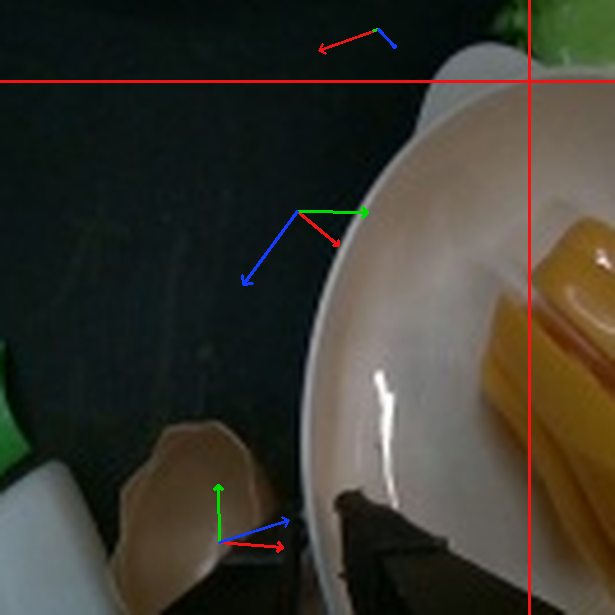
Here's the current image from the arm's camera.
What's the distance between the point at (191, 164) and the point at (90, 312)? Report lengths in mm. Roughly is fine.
Roughly 44 mm in a straight line.

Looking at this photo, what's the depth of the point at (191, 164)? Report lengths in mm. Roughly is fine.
I'd estimate 216 mm.

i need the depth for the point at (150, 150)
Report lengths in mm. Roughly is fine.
Around 216 mm.

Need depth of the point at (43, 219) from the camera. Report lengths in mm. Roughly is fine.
That's 209 mm.

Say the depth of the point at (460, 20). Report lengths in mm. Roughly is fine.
The camera is 229 mm from the point at (460, 20).

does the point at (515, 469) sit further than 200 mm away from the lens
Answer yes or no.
No

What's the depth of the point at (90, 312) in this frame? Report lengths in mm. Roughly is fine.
Depth: 205 mm.

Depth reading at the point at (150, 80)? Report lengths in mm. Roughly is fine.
Approximately 220 mm.

